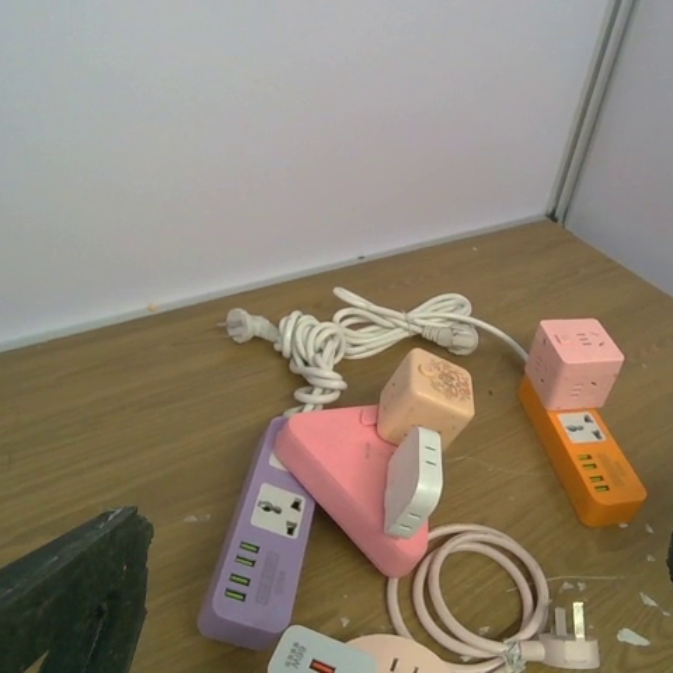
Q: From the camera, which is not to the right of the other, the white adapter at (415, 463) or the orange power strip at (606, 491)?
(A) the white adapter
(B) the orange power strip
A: A
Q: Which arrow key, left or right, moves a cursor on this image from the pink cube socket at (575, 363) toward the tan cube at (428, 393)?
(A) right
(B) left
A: B
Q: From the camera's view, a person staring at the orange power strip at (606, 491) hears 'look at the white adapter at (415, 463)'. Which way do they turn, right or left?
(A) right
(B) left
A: B
